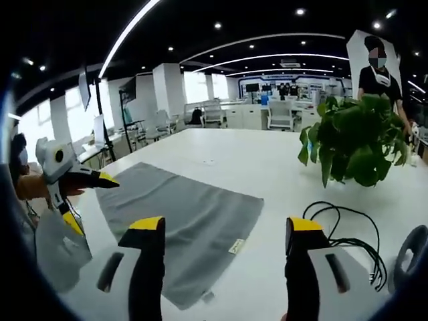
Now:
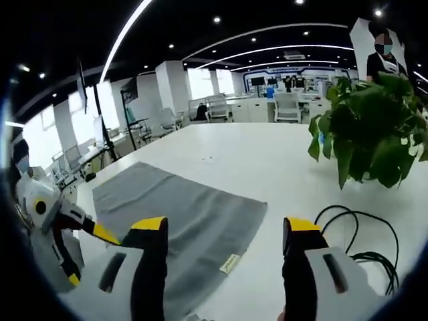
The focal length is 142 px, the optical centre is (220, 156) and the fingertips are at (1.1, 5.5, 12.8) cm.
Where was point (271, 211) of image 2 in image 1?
[267, 205]
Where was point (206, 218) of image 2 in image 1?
[213, 211]
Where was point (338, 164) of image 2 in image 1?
[322, 168]
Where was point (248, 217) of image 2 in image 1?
[248, 210]
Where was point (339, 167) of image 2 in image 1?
[322, 170]
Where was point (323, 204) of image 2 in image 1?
[310, 200]
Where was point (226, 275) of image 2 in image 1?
[234, 256]
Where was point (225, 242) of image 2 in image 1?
[231, 230]
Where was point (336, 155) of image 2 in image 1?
[321, 160]
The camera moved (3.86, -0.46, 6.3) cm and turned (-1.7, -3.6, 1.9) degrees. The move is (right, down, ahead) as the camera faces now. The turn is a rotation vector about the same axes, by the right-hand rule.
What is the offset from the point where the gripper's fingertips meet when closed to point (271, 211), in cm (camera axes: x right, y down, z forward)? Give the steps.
Match in image 1: (267, 205)
Lens distortion: too large to triangulate
Estimated depth ≈ 28.4 cm
Right of the camera ≈ 11.2 cm
Down from the camera ≈ 12.2 cm
From the fingertips = (right, down, depth) − fingertips = (11.2, 12.2, 28.4) − (1.1, 5.5, 12.8) = (10.1, 6.7, 15.6) cm
Would the fingertips close on that exact spot? no
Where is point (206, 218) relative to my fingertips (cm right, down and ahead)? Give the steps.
Match in image 1: (213, 211)
Lens distortion: small
With the camera's turn undone = (213, 211) rotated by (1.7, 3.6, -1.9) degrees = (224, 206)
Disparity in x = 224 − 206 = 18 px
Pixels from centre = 224 − 220 = 4 px
Depth = (focal length × move right − pixels from centre × move ahead) ÷ disparity = (142 × 3.86 − 4 × 6.3) ÷ 18 = (548.12 − 25.2) ÷ 18 = 522.92 ÷ 18 = 29.1 cm
Right of the camera ≈ -3.2 cm
Down from the camera ≈ 13.7 cm
From the fingertips = (right, down, depth) − fingertips = (-3.2, 13.7, 29.1) − (1.1, 5.5, 12.8) = (-4.3, 8.2, 16.3) cm
Would the fingertips close on that exact spot? no
